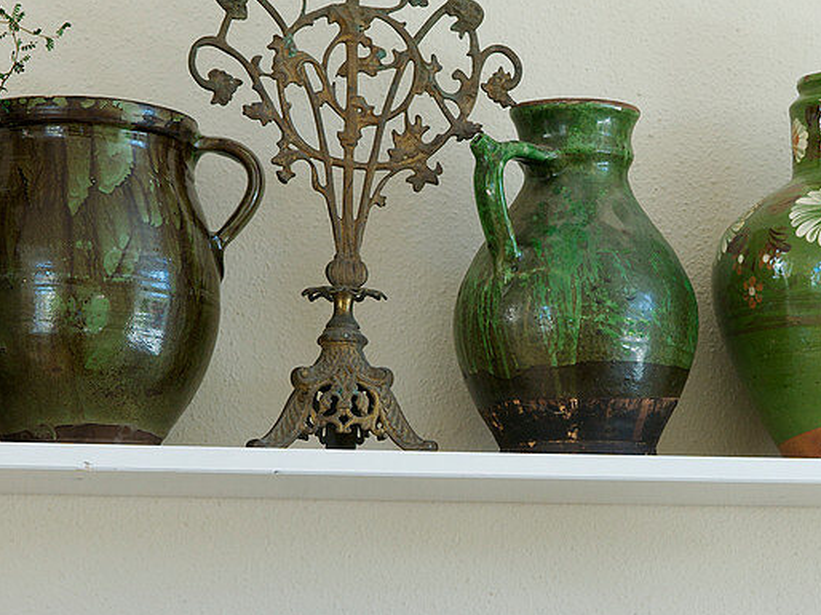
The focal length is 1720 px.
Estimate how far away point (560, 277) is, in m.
1.225
